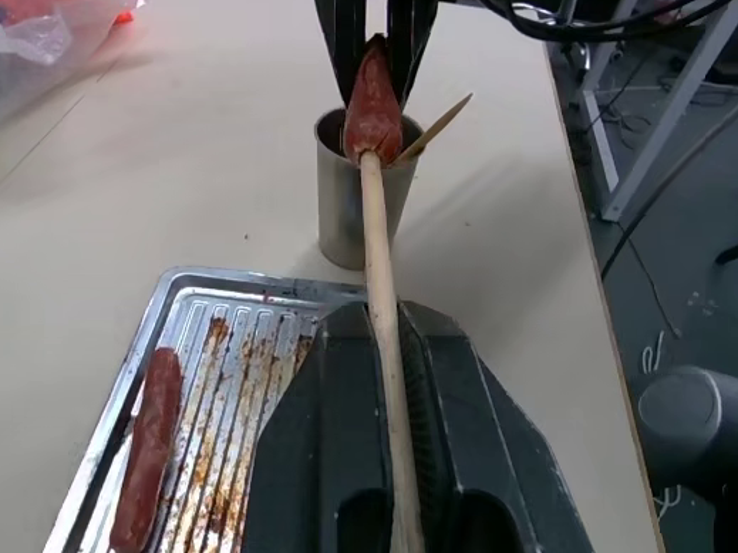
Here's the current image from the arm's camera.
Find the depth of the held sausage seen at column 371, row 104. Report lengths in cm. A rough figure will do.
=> 17 centimeters from the camera.
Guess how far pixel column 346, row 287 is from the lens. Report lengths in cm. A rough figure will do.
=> It's about 32 centimeters away.
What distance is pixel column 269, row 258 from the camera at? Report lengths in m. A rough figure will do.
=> 0.34 meters.
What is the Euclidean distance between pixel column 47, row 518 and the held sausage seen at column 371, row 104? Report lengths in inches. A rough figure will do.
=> Roughly 8 inches in a straight line.
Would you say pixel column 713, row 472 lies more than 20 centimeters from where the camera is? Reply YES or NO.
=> YES.
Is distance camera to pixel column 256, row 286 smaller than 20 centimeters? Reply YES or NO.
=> NO.
